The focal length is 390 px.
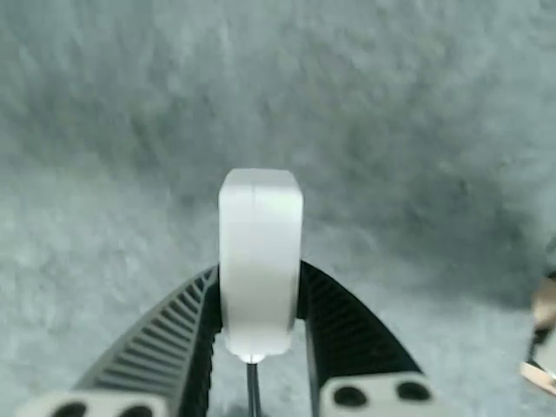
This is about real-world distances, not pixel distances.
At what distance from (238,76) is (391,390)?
125mm

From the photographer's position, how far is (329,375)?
0.267ft

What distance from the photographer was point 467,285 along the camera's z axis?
0.201 metres

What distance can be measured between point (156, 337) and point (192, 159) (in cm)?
9.2

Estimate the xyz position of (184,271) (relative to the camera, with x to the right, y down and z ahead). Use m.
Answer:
(-0.044, 0.030, 0.189)

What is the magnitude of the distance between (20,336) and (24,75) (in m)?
0.132

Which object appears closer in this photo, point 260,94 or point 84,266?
point 260,94

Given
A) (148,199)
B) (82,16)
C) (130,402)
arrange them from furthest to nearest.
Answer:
1. (148,199)
2. (82,16)
3. (130,402)

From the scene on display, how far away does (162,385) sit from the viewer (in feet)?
0.257

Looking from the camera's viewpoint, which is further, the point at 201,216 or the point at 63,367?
the point at 63,367

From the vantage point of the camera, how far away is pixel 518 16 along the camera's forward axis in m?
0.153

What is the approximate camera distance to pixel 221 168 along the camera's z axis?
0.558ft

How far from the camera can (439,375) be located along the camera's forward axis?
8.83 inches

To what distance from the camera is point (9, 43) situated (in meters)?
0.146

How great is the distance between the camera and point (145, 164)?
0.167m

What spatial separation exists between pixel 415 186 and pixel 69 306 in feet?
0.579

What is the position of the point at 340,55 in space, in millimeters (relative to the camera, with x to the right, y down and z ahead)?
(25, -61, 155)

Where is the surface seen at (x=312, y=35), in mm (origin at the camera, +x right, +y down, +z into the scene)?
(14, -67, 151)

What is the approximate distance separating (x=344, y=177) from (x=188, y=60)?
8.1 centimetres

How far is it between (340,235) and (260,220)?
90 mm

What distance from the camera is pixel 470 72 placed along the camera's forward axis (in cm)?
16.0

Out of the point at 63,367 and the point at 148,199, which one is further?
the point at 63,367

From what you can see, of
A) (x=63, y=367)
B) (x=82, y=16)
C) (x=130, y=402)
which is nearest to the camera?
(x=130, y=402)
